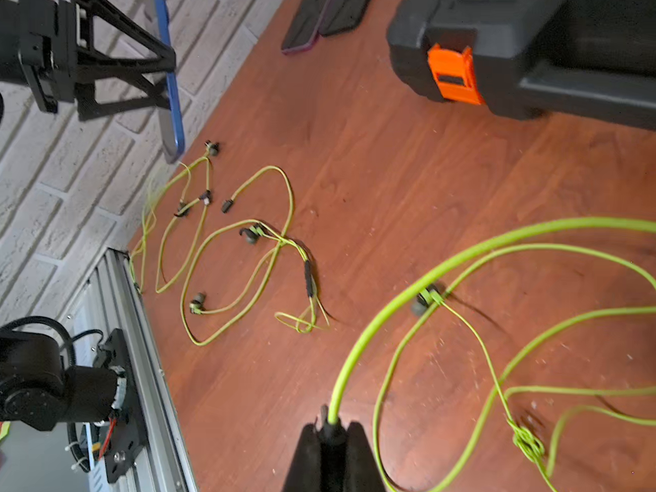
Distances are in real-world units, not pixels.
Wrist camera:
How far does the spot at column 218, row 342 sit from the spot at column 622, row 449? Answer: 34.8 cm
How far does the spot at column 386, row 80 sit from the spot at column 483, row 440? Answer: 32.1 cm
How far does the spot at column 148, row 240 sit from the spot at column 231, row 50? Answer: 35.7 cm
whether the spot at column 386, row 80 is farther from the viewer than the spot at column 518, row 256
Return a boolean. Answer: true
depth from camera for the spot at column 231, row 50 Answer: 64.3 cm
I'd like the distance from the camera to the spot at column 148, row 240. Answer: 58.4 cm
